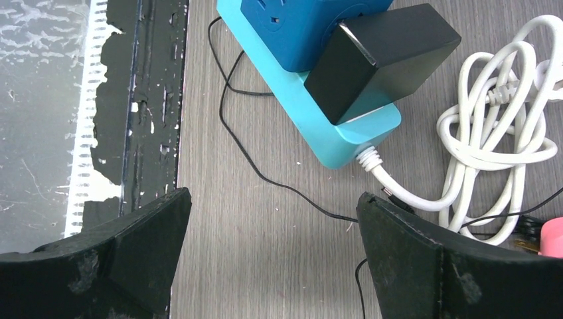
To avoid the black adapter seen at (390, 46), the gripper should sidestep left.
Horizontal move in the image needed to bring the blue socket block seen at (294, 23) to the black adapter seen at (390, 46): right.
